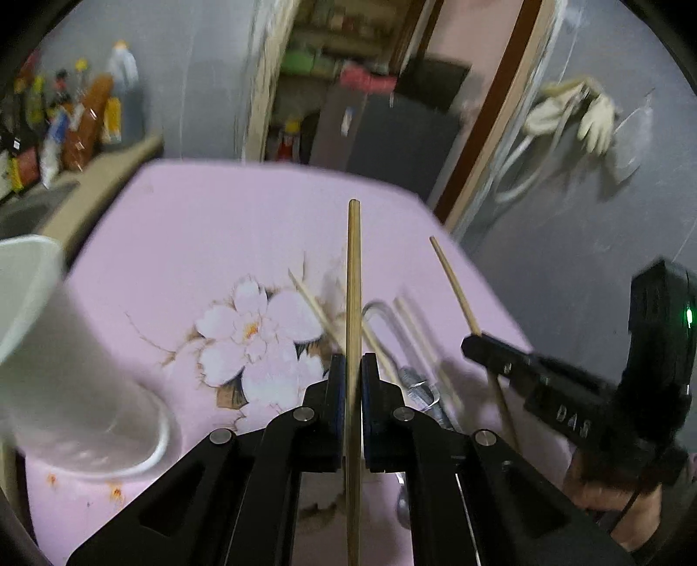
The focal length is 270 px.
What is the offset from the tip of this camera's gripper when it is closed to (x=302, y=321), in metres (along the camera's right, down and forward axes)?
(-0.035, -0.014, 0.070)

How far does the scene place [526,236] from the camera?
2.382ft

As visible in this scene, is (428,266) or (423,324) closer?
(423,324)

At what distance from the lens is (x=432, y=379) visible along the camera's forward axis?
197 millimetres

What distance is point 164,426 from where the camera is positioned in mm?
105

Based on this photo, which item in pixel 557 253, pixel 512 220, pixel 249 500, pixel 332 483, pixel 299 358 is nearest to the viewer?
pixel 249 500

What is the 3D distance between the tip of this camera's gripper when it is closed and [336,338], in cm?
7.1

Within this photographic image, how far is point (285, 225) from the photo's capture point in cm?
27.2

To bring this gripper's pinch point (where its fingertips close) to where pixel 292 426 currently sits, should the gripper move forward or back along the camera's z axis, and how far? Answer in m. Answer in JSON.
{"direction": "back", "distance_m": 0.060}

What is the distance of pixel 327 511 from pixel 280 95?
1938mm

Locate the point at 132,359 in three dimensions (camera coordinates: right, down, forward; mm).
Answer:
(-151, 45, 136)

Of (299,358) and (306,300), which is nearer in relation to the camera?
(299,358)

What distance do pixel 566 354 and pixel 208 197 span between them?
924 mm

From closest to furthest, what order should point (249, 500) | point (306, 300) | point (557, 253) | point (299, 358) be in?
point (249, 500), point (299, 358), point (306, 300), point (557, 253)

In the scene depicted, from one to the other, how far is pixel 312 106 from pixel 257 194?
5.378ft

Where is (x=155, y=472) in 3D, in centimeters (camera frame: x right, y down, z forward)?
(-10.6, 9.7, 9.2)

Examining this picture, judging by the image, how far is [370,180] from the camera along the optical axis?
3.489ft

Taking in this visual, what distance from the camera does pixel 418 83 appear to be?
3.301ft

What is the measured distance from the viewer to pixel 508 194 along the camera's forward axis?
707mm

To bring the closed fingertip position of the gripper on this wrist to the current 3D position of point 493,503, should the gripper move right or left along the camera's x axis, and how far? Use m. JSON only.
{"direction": "right", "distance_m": 0.033}

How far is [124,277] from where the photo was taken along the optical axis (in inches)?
6.84

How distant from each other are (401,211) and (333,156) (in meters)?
0.865

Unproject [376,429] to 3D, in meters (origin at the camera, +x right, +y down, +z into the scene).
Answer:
(0.008, 0.042, 0.075)

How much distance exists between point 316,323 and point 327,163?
1.141 m

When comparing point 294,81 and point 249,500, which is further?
point 294,81

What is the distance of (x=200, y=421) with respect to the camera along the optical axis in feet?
0.422

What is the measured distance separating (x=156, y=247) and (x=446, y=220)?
3.068 feet
